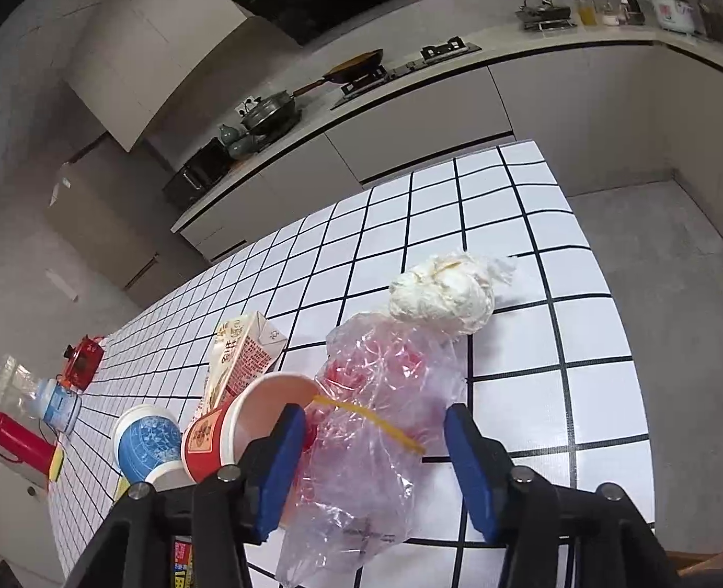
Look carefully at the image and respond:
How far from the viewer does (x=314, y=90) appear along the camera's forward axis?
168.9cm

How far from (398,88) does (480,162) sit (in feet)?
3.77

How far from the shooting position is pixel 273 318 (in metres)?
0.28

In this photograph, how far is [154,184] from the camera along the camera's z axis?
2001 mm

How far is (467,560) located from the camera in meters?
0.09

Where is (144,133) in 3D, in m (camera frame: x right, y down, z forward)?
(-1.521, -1.175, 1.677)

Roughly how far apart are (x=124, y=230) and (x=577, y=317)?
2.42 meters

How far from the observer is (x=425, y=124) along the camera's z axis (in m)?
1.23

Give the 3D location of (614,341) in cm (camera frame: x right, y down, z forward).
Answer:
(12.0, 1.9, 11.7)

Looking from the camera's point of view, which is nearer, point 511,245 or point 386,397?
point 386,397

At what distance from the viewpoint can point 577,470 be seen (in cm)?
9.1

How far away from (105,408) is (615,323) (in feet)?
2.37

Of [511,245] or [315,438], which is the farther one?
[511,245]

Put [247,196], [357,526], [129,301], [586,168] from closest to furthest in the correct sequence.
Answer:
[357,526] → [586,168] → [247,196] → [129,301]

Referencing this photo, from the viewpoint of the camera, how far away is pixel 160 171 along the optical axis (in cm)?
206.4

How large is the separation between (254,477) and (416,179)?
29.1cm

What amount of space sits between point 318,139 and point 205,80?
3.676 feet

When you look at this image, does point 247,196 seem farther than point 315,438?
Yes

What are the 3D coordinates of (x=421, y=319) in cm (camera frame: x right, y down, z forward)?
(2.4, 1.0, 12.4)

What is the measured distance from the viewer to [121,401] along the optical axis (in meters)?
0.40

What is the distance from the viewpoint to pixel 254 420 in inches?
4.50

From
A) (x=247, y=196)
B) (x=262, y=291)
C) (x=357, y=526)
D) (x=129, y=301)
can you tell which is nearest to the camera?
(x=357, y=526)

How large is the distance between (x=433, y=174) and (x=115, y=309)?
2.97 metres
